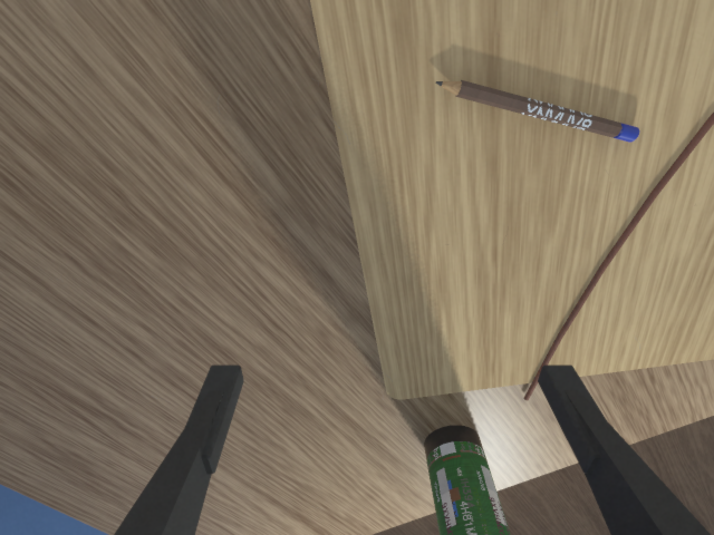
**Question:** The gripper needs to line up with the pencil seen at (x=541, y=109); what side-to-side move does that take? A rough figure will do. Use a full sentence.
**Answer:** The left/right displacement of the pencil seen at (x=541, y=109) relative to the tool tip is 78 millimetres right.

**Question:** Tell me how far the end effector's fingertips are from the surface at (x=258, y=409). A rough figure will do. Tell me briefly.
**Answer:** Distance from the fingertips to the surface at (x=258, y=409): 231 millimetres.

**Question:** Do we move right or left to line up with the surface at (x=44, y=29)? Use a full sentence.
**Answer:** Relative to the gripper, the surface at (x=44, y=29) is on the left.

**Question:** Along the approach vector, what's the offset from the TCP to the pencil seen at (x=541, y=109)? A rough figure will do. Use a full sentence.
**Answer:** Projected onto the approach axis, the distance from the fingertips to the pencil seen at (x=541, y=109) comes to 118 millimetres.

**Question:** In a straight line, how far is the surface at (x=358, y=222) from the fingertips? A rough figure will do. Use a full sentence.
**Answer:** The surface at (x=358, y=222) is located 124 millimetres from the end effector's fingertips.

